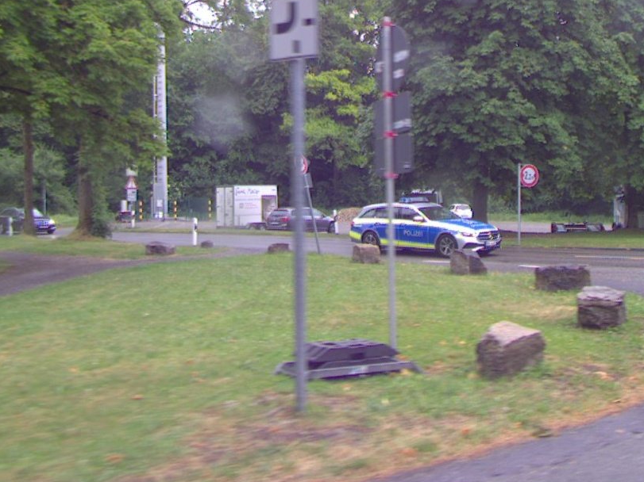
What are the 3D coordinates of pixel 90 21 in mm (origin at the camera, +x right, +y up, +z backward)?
(-5674, 5149, -18755)

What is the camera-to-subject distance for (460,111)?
28047 mm

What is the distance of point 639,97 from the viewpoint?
31.1 metres

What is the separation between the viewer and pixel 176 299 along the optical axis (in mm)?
11675

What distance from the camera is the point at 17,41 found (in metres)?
17.2

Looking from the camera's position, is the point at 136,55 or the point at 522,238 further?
the point at 522,238

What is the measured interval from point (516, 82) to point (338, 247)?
12.9m

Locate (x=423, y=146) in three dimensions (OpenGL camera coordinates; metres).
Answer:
(4.00, 3.58, -30.50)

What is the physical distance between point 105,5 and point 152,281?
853cm

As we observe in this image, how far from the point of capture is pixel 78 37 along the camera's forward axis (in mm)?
19829

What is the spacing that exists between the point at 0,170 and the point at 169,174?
17084 millimetres

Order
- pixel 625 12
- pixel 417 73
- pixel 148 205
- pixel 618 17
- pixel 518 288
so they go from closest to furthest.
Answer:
1. pixel 518 288
2. pixel 417 73
3. pixel 625 12
4. pixel 618 17
5. pixel 148 205

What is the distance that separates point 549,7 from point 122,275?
1980 cm

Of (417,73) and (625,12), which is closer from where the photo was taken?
(417,73)

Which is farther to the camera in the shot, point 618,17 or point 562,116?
point 618,17

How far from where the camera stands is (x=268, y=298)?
11.6 metres

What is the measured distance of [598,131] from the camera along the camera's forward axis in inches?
1293

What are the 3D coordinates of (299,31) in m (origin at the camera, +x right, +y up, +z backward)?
(-0.14, 1.30, -4.94)

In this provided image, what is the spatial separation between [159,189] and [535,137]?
40.9m

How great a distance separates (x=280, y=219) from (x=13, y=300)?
2767 cm

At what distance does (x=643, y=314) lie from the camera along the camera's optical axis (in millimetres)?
9520

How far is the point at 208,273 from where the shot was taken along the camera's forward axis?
15660 mm

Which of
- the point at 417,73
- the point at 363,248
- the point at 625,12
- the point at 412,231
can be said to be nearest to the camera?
the point at 363,248
